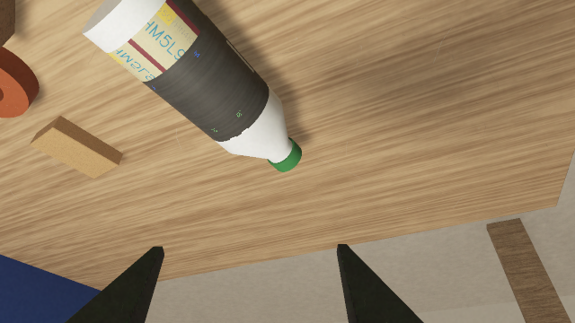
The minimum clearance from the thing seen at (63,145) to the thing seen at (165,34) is 13.0cm.
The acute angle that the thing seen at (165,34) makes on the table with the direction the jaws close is 55 degrees.
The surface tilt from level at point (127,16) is 24 degrees.
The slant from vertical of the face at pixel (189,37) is 35 degrees.
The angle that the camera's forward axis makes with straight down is 51 degrees.
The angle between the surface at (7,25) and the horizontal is 90 degrees.
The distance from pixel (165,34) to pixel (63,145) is 20.1cm.
